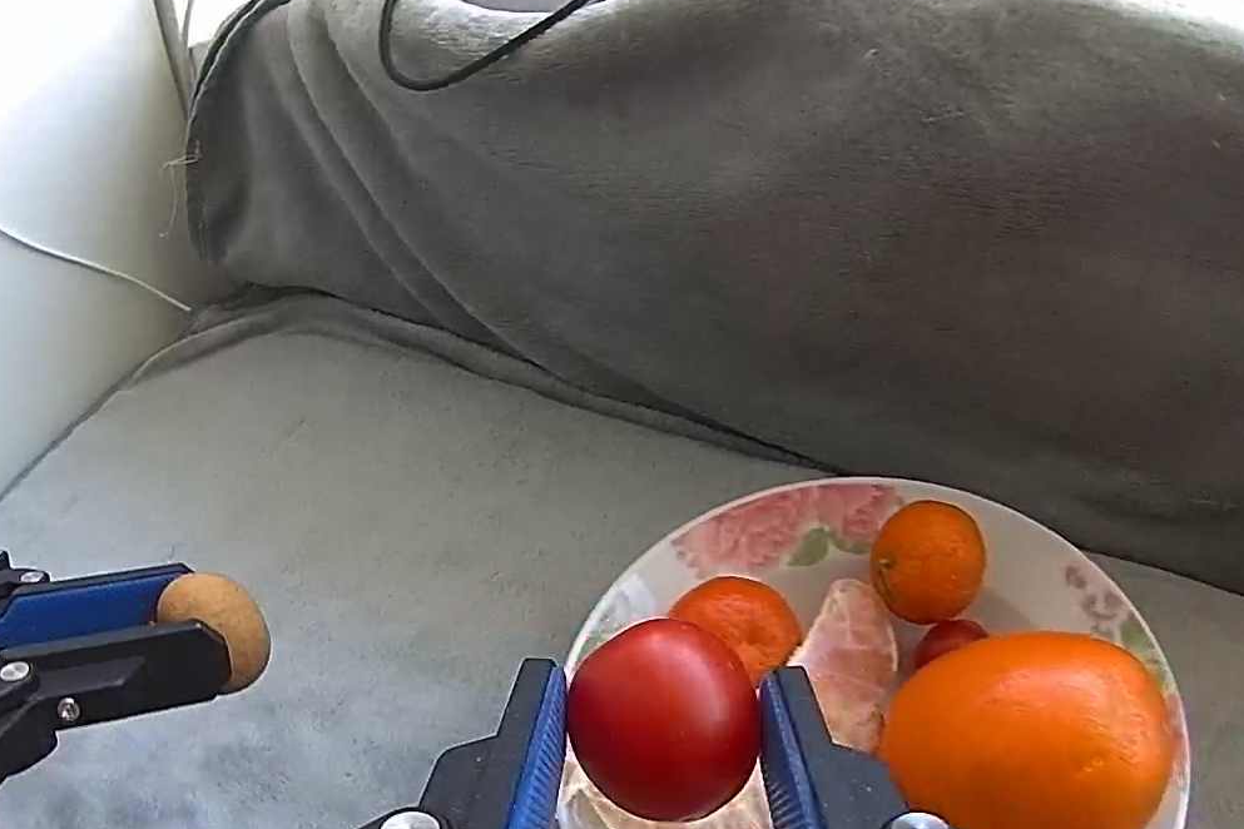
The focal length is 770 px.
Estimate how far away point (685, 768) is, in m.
0.110
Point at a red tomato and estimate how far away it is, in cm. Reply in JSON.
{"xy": [659, 708], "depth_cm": 11.1}
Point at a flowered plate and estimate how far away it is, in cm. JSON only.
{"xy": [798, 539], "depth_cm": 24.9}
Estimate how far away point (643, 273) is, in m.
0.277
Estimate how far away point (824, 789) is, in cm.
8.7
